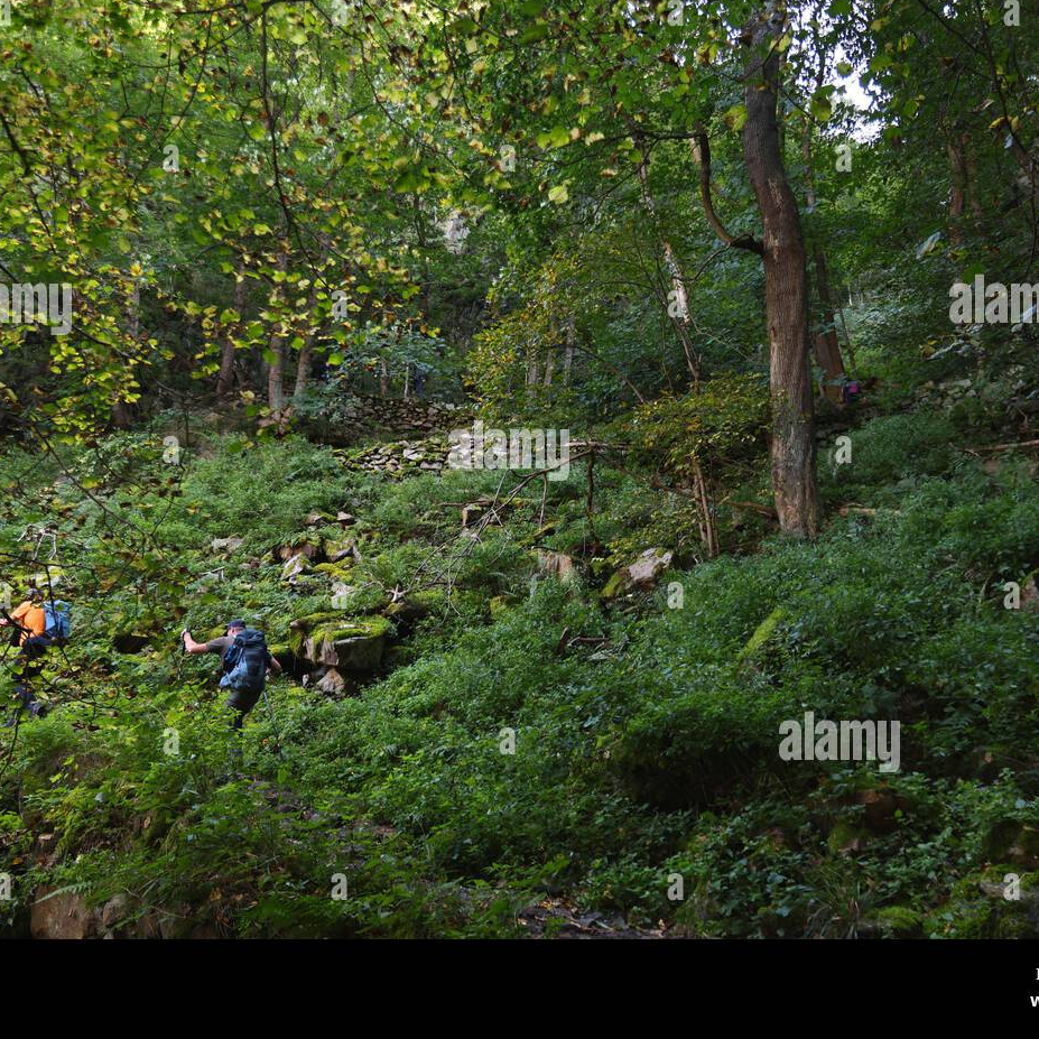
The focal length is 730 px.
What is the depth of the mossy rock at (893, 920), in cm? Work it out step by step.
Edges: (856, 932), (923, 932)
True span ≈ 35.5 cm
Span in the image = 923 − 856 = 67 px
Distance = focal length × true span / span in the image = 730 × 35.5 / 67 = 386.8 cm
